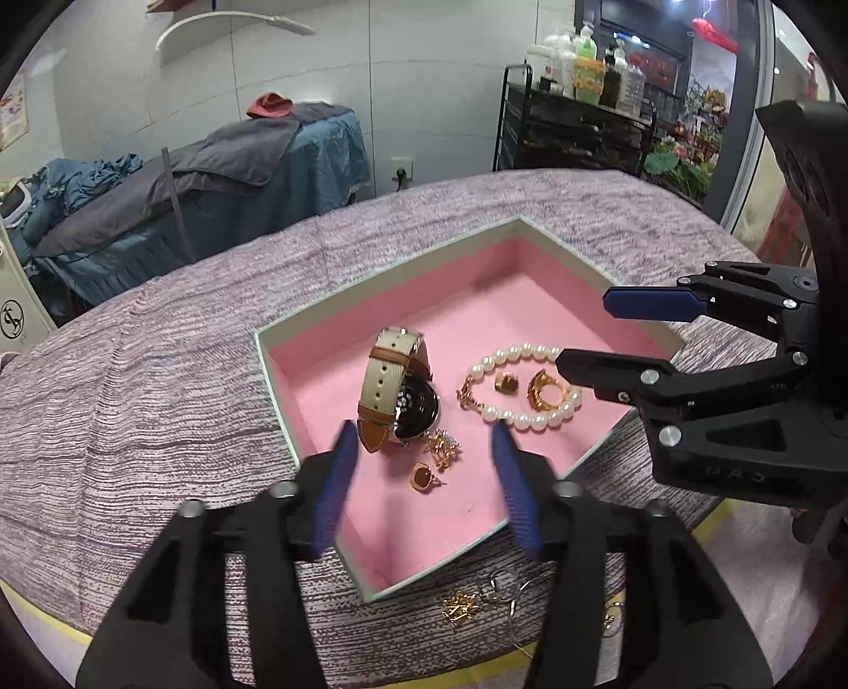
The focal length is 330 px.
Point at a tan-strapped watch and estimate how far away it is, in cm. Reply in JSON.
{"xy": [398, 352], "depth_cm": 13.9}
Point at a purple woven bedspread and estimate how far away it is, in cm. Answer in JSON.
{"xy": [180, 386], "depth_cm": 19.5}
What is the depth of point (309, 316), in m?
0.179
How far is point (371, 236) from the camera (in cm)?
30.0
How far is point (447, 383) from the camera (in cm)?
19.4
